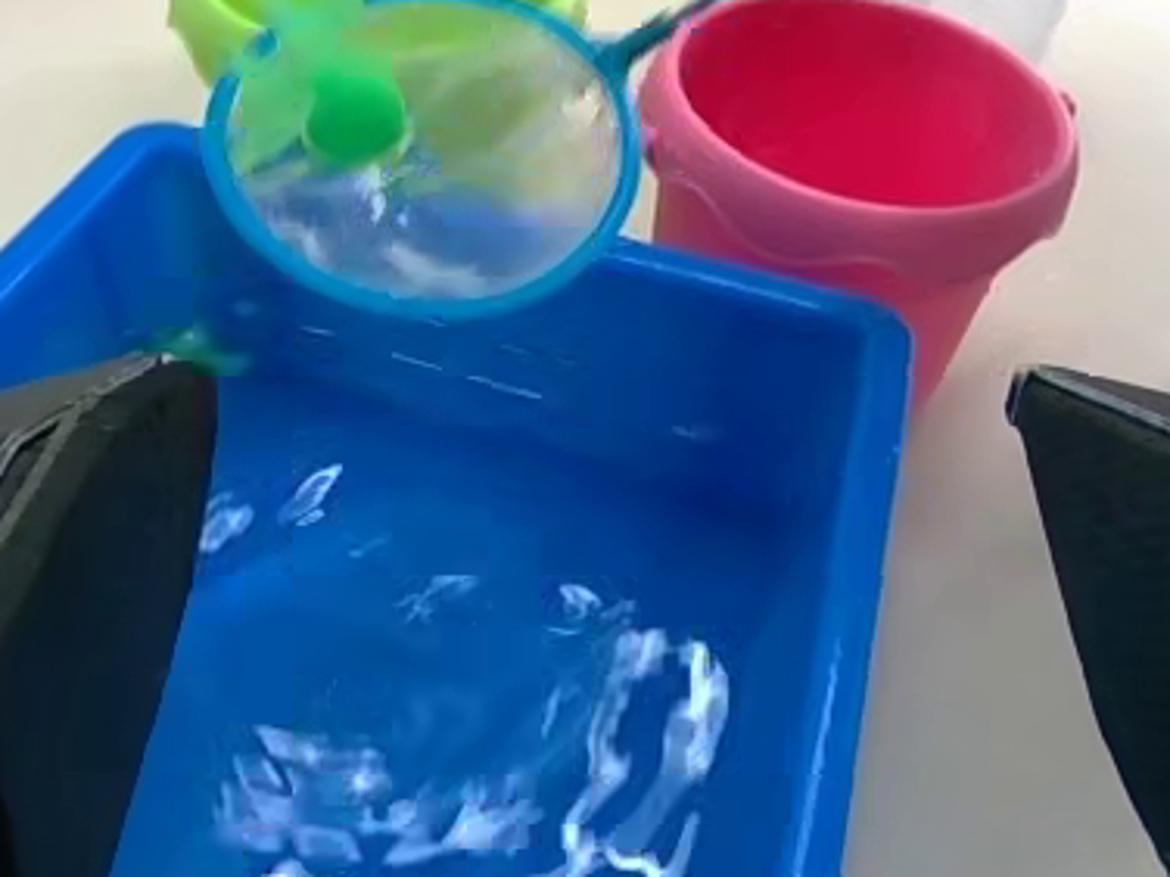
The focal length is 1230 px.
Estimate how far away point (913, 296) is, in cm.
29.9
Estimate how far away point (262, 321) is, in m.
0.315
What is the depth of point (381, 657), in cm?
27.6
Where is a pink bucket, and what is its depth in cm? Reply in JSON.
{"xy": [851, 141], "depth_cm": 37.0}
